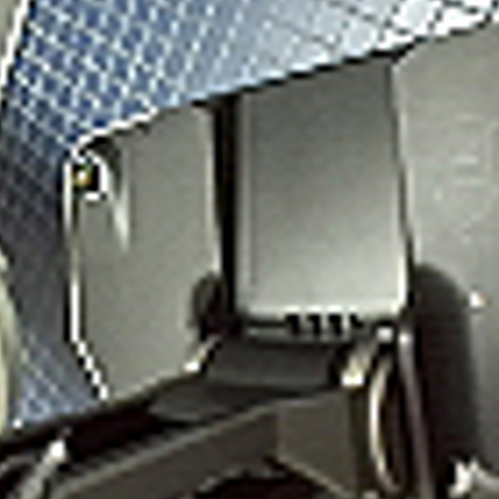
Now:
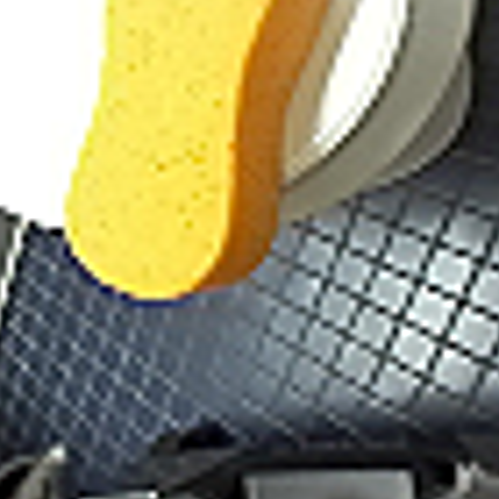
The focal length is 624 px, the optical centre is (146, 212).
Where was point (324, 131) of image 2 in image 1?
out of view
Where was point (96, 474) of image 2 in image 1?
hidden
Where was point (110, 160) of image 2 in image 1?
out of view
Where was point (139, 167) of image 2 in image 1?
out of view
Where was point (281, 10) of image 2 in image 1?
out of view
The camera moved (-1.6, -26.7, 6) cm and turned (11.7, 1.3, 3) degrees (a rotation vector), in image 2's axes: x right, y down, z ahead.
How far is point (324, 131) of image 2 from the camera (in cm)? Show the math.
Match in image 1: out of view, so can't triangulate
Depth by eye: about 35.2 cm
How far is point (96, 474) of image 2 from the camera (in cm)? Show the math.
Match in image 1: hidden, so can't triangulate
Depth by eye: about 106.7 cm
